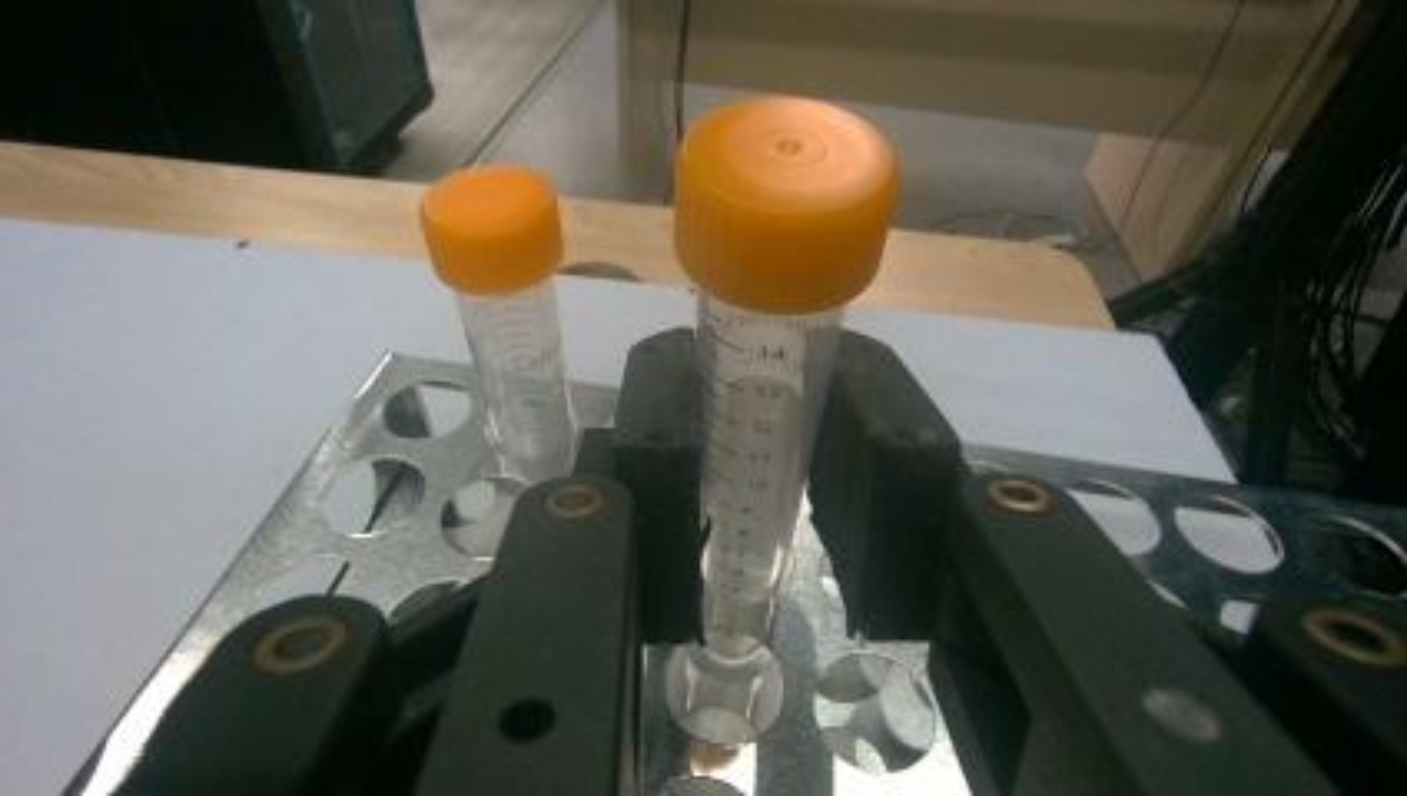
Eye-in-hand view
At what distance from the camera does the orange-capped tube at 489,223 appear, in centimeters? 10 cm
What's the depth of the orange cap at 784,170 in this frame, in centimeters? 6 cm
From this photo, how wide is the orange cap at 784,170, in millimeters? 18 mm
